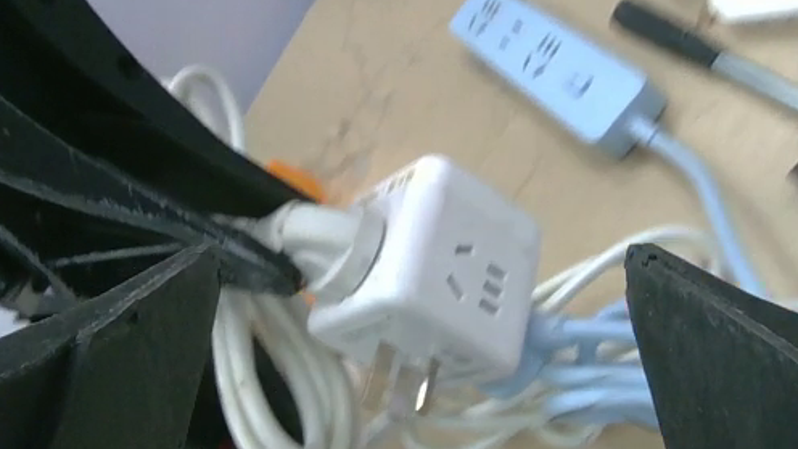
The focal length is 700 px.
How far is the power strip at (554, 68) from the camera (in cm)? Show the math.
Actual span ~ 4.3 cm
Edge pixels: (531, 98), (580, 36)
Span in the image = sqrt((580 - 531)**2 + (98 - 36)**2) = 79 px
Distance from the camera = focal length * actual span / span in the image = 700 * 4.3 / 79 = 38.1 cm
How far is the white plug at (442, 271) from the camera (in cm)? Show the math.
Actual span ~ 6.5 cm
Edge pixels: (400, 370), (481, 183)
Span in the image = sqrt((481 - 400)**2 + (370 - 183)**2) = 204 px
Distance from the camera = focal length * actual span / span in the image = 700 * 6.5 / 204 = 22.3 cm
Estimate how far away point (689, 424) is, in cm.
11.1
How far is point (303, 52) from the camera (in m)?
0.674
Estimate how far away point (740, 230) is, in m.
0.307
